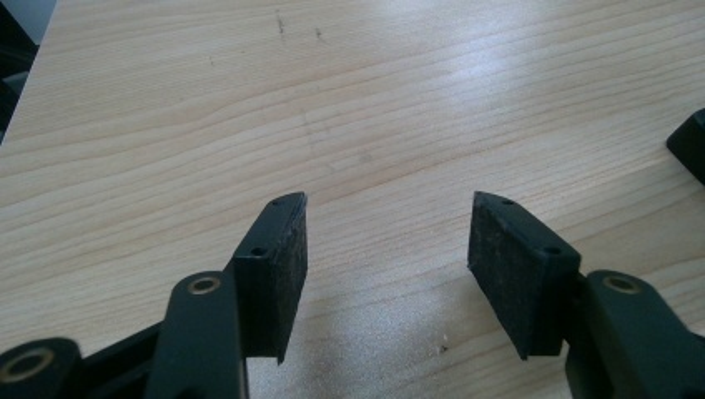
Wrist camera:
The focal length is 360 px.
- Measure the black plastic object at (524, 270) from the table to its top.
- 1.5 inches
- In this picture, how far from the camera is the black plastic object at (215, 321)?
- 2.8 inches
